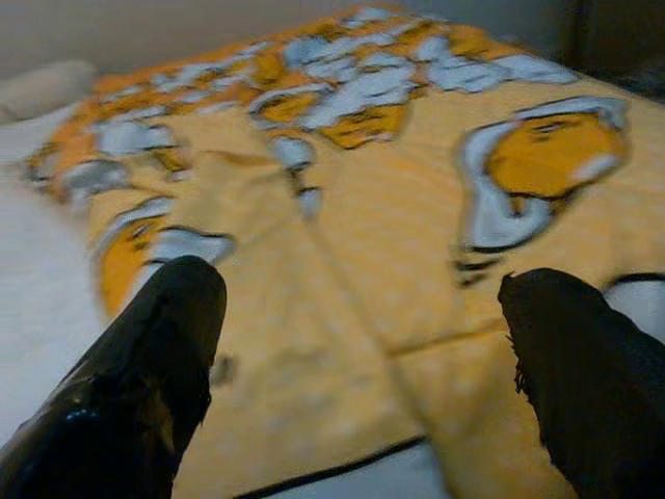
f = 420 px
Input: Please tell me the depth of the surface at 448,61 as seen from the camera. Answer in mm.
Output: 658 millimetres.
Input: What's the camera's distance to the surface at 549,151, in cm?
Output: Maybe 40.2 centimetres.
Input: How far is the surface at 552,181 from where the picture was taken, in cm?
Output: The depth is 37.0 centimetres.
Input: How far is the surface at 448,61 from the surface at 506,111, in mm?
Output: Around 227 millimetres.
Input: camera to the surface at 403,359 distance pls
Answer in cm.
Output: Its depth is about 29.8 centimetres.
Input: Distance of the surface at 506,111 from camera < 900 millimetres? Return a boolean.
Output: true
